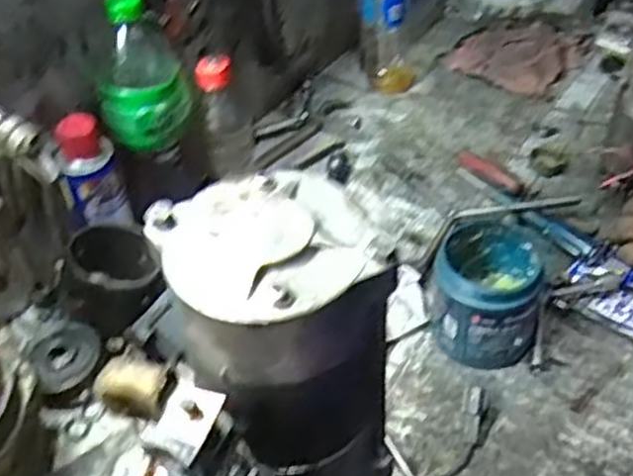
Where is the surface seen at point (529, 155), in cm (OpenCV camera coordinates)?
(24.7, -9.5, 85.6)

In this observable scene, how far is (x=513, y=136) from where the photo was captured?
0.917 metres

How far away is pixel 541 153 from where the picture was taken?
855 mm

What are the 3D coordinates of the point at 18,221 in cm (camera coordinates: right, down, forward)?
(-23.6, -1.4, 60.8)

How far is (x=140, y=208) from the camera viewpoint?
748 mm

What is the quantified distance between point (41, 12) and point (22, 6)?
20mm

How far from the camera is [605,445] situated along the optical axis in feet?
1.999

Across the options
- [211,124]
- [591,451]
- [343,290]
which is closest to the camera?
[343,290]

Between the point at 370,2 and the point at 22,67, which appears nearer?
the point at 22,67

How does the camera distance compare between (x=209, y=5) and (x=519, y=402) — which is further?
(x=209, y=5)

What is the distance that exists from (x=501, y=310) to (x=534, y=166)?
294 mm

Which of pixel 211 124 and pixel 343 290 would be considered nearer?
pixel 343 290

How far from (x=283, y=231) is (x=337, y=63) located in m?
0.821

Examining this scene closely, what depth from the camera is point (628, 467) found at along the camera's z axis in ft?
1.960

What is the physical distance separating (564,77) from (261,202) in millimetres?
801

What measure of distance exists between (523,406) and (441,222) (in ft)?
0.758

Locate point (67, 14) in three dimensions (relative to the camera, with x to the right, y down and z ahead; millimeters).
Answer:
(-213, -193, 651)

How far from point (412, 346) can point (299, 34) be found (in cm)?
46.3

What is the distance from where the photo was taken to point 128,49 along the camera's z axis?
644mm

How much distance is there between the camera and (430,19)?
1.135m

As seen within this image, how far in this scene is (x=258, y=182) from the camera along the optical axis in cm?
31.1

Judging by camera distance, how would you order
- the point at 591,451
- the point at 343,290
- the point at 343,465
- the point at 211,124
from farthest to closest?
the point at 211,124, the point at 591,451, the point at 343,465, the point at 343,290

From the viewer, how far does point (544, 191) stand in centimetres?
83.1
